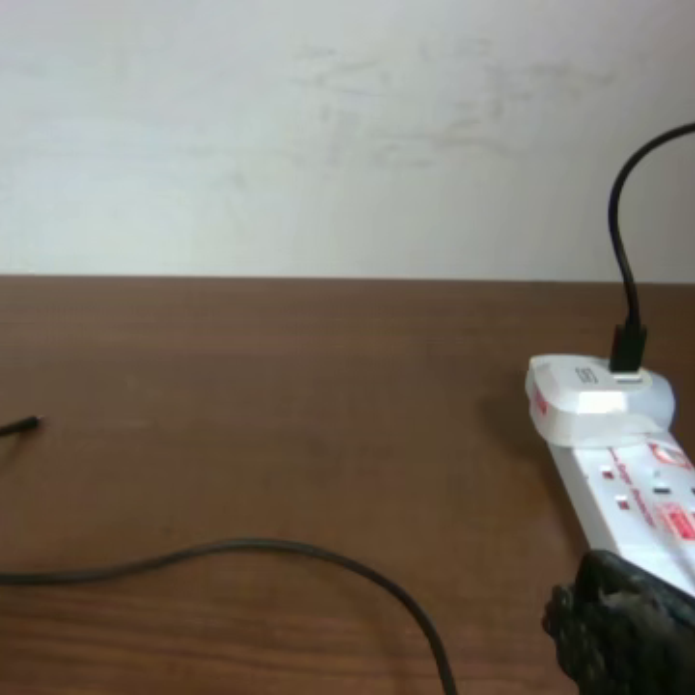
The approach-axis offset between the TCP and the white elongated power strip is 16.8 centimeters.
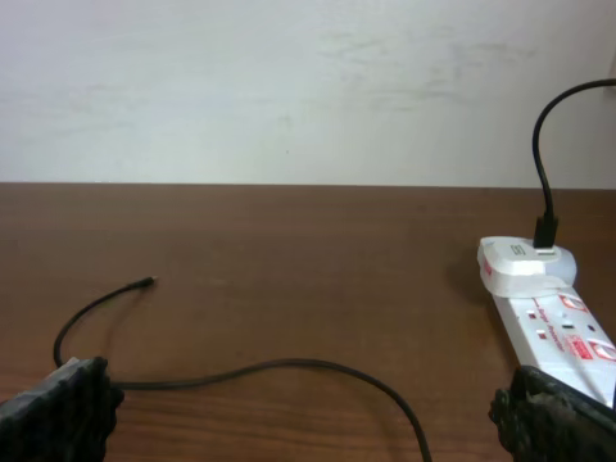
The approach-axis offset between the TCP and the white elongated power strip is 16.8 centimeters.
